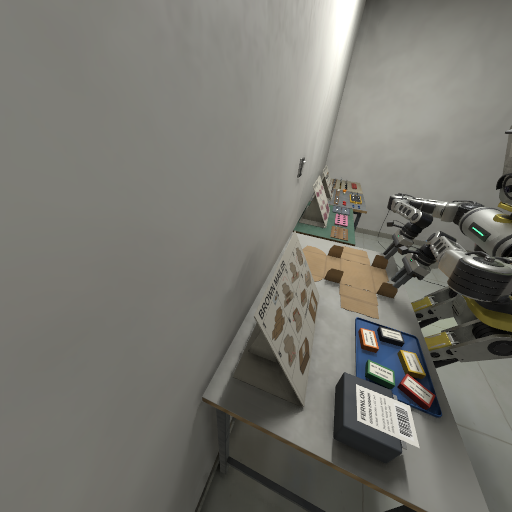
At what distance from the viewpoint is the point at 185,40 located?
199mm

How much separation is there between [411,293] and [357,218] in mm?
1033

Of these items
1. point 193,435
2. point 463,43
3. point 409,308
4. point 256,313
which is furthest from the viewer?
point 463,43

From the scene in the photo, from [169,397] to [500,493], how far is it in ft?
5.464

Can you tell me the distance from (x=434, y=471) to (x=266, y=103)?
841 millimetres

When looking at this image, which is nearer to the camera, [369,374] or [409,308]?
[369,374]

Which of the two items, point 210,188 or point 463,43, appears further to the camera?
point 463,43

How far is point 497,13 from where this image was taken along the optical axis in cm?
190.1

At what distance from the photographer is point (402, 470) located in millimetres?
419

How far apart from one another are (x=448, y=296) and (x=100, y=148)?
144.0cm

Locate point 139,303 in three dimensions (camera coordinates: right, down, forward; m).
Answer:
(-0.134, 0.054, 0.232)

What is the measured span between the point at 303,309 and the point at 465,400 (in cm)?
153.4

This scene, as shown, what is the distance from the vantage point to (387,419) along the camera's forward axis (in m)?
0.427

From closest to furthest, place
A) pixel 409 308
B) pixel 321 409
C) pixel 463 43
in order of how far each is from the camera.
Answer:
pixel 321 409, pixel 409 308, pixel 463 43

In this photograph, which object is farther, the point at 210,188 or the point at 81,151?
the point at 210,188

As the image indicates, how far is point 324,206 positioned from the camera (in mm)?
1537

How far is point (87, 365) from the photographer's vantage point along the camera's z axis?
19.1cm

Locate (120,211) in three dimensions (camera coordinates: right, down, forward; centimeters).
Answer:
(-12.2, -4.0, 18.2)

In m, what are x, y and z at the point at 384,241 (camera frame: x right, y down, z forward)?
(1.974, -0.223, 3.109)

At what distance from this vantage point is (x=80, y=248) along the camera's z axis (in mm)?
159

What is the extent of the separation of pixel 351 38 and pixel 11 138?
8.597ft

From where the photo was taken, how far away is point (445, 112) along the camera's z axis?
91.59 inches

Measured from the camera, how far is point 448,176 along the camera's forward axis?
2.587 metres
